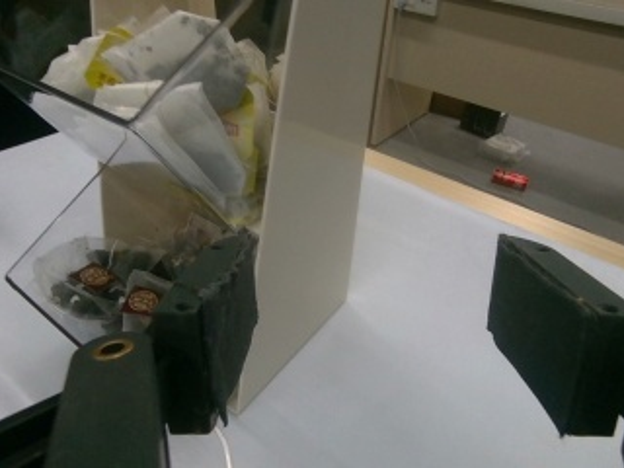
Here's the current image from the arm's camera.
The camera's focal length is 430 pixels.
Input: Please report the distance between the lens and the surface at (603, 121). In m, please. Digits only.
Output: 1.316
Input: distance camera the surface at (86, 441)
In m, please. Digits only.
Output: 0.049
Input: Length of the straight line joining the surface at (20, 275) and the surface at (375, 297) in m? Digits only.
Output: 0.239
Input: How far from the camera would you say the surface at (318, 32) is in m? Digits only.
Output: 0.177
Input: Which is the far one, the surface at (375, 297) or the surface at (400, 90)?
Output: surface at (400, 90)
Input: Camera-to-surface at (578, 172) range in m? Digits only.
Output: 1.798
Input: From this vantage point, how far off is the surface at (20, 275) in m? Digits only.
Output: 0.248
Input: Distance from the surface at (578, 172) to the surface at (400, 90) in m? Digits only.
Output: 0.863
